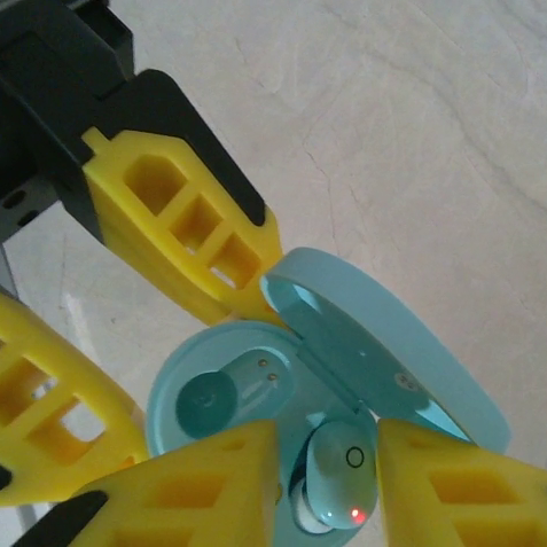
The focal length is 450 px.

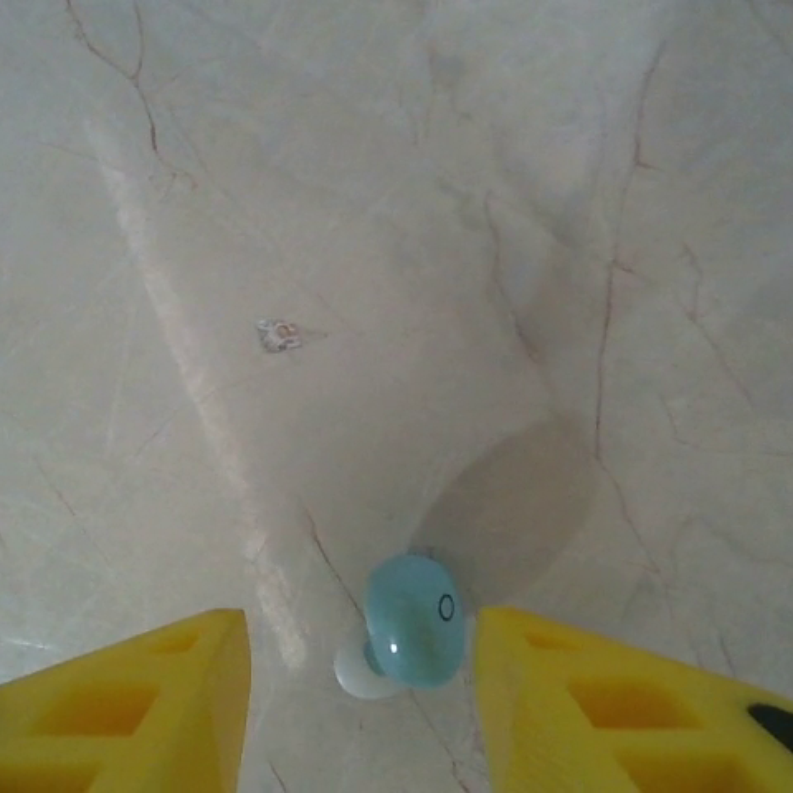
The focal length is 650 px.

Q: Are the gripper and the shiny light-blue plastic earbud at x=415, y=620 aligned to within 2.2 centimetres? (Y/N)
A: Y
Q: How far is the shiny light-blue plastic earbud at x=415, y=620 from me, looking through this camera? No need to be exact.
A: 10 centimetres
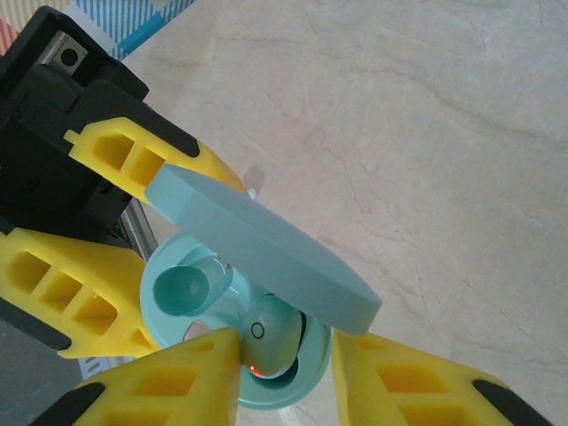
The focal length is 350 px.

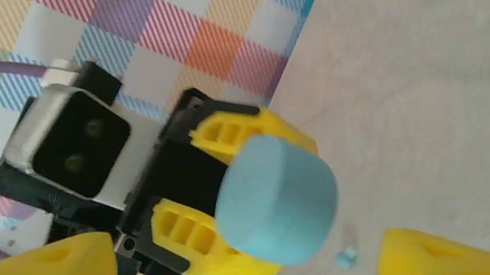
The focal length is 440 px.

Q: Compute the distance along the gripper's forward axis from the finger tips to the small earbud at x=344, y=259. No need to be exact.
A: 28 centimetres
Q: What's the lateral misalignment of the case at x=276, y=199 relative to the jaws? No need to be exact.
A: right 1 centimetre
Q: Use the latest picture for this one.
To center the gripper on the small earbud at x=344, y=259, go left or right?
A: right
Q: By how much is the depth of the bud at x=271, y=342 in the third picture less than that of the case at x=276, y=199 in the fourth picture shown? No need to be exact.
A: 4 centimetres
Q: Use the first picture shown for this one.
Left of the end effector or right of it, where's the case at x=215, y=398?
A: left
